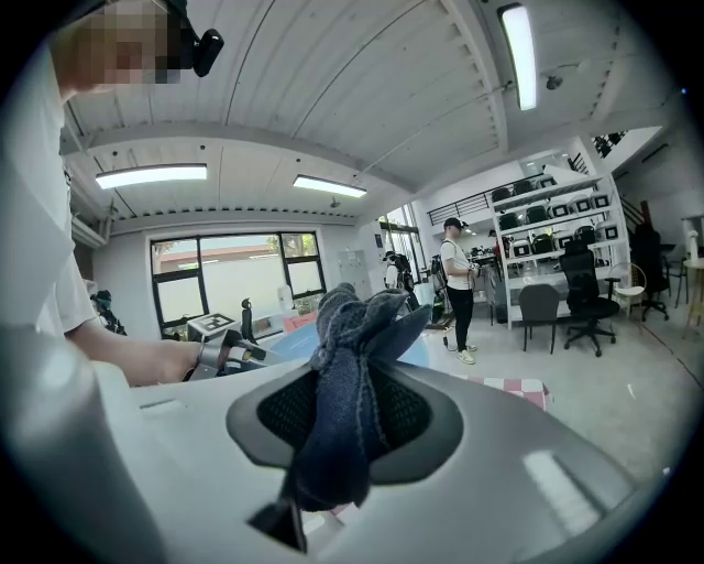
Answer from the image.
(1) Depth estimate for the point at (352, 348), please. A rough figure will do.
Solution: It's 9 cm away.
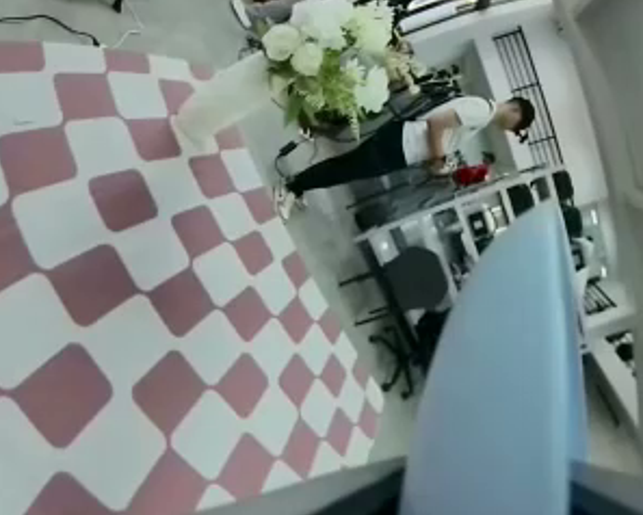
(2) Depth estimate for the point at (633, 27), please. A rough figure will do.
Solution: It's 152 cm away.
